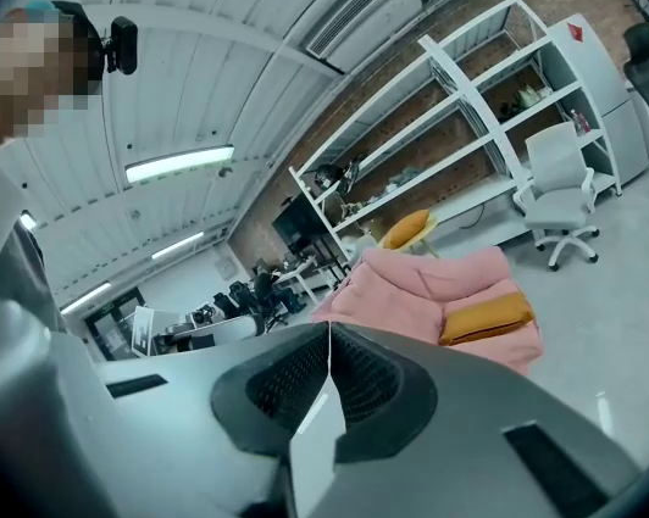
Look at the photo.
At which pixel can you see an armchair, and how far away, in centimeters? [423, 282], 89.5 centimetres
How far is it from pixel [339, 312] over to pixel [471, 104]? approximately 177.9 centimetres
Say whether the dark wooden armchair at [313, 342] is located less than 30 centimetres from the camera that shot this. dark wooden armchair not found
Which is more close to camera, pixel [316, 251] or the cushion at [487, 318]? the cushion at [487, 318]
